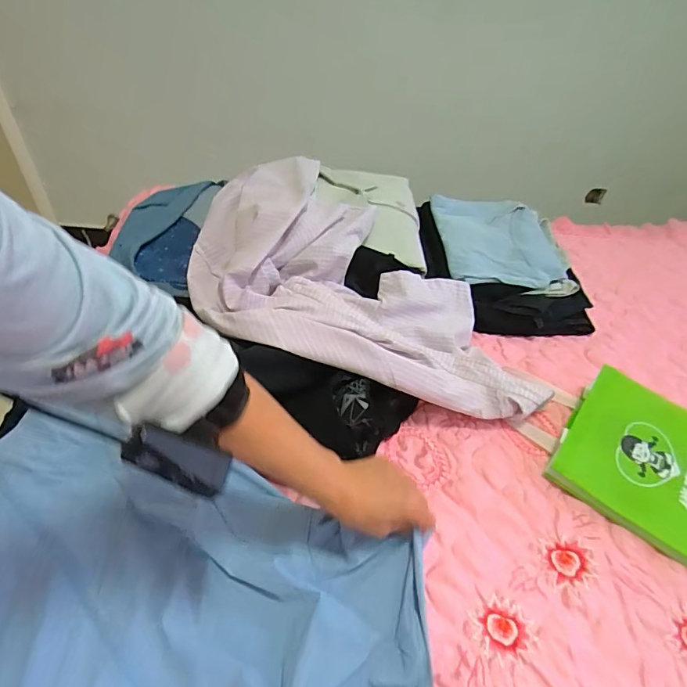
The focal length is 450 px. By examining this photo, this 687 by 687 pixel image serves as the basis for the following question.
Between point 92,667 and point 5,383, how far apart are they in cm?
32.6

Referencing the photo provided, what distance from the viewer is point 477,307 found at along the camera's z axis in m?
0.819

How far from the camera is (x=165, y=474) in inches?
12.24

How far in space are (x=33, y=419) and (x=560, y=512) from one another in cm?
67.8

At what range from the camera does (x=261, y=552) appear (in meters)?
0.476

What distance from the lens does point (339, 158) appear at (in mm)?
1079

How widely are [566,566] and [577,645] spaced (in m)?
0.082

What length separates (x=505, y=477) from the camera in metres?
0.599

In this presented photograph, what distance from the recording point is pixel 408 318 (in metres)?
0.701

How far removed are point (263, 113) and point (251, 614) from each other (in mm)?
965

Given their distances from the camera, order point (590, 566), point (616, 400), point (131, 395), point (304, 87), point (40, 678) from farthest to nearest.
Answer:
1. point (304, 87)
2. point (616, 400)
3. point (590, 566)
4. point (40, 678)
5. point (131, 395)

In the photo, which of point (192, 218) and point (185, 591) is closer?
point (185, 591)

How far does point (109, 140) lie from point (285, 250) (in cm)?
81.5

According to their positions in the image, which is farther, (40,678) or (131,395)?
(40,678)

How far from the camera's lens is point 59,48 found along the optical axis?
1.033 m

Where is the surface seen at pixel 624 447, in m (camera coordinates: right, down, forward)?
(0.376, 0.139, 0.609)

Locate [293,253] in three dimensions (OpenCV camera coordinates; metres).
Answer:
(-0.077, -0.138, 0.694)

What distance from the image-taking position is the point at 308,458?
39.5 cm

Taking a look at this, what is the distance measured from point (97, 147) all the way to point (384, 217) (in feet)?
2.930

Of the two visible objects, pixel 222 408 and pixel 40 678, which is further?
pixel 40 678

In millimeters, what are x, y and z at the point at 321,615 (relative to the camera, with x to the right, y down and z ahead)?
(-21, 260, 435)

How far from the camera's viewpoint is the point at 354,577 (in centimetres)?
46.1

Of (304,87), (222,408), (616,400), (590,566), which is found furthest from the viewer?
(304,87)
